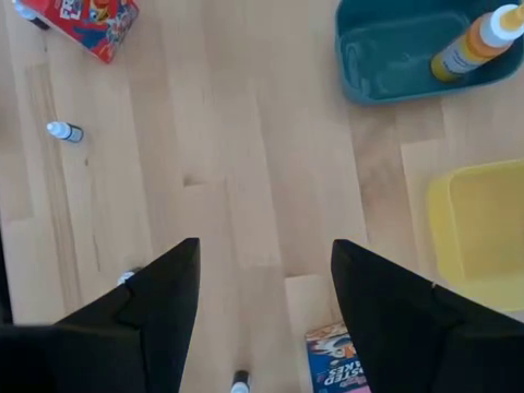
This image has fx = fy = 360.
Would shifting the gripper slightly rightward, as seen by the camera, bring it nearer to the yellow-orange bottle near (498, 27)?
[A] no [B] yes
[B]
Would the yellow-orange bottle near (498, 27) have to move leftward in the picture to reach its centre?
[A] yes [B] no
[A]
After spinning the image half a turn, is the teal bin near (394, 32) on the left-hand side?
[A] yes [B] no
[A]
